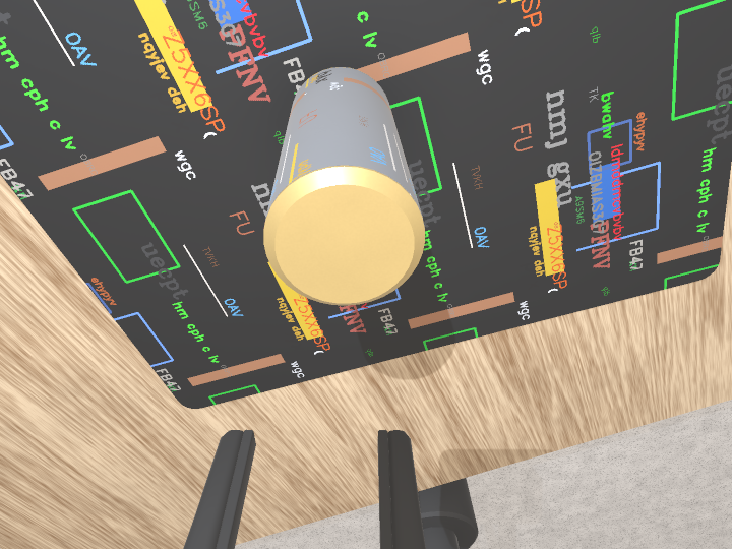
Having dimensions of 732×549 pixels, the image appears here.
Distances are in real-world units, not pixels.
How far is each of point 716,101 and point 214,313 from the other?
327 mm

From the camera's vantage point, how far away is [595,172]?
0.984 ft

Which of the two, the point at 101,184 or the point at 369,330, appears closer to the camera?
the point at 101,184

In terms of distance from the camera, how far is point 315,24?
0.248m

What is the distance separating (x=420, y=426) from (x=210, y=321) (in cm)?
19.5

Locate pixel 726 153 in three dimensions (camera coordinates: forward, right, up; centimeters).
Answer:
(29.7, 21.0, 7.1)

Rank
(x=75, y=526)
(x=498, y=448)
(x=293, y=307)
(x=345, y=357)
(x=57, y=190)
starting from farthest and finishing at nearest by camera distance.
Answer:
1. (x=75, y=526)
2. (x=498, y=448)
3. (x=345, y=357)
4. (x=293, y=307)
5. (x=57, y=190)

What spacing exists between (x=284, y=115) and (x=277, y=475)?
1.064 ft

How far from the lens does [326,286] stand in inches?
6.78

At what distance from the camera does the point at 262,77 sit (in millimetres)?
260

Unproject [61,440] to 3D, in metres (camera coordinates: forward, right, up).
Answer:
(0.415, -0.248, -0.135)

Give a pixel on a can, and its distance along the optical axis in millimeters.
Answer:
[343, 194], 153 millimeters

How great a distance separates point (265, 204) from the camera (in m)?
0.301

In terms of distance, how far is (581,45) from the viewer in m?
0.259

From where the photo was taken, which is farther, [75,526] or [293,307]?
[75,526]

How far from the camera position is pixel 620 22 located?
25.4 cm

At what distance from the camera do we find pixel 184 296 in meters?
0.337

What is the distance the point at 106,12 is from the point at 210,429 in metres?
0.306
